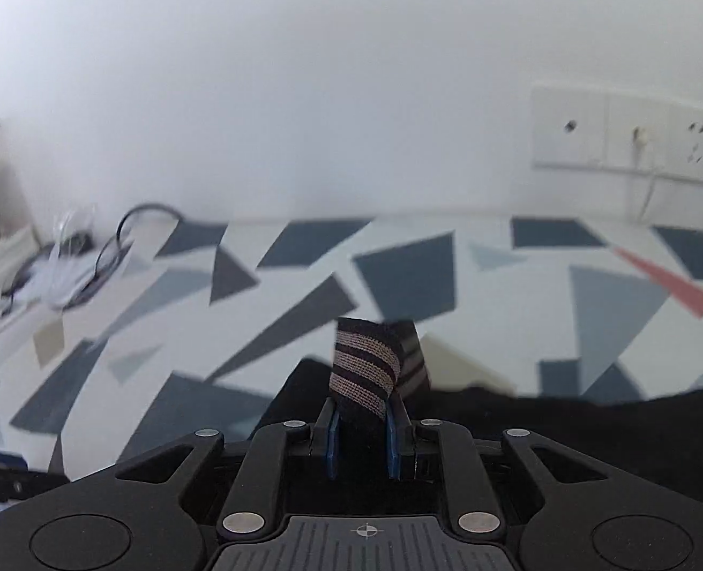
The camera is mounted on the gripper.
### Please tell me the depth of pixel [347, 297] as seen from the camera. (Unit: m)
0.352 meters

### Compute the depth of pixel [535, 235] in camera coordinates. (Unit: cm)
39.1 centimeters

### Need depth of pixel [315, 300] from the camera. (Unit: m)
0.356 meters

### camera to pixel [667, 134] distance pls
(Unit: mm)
325 millimeters

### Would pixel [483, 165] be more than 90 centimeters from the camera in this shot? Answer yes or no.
No

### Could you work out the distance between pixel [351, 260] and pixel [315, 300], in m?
0.068 meters

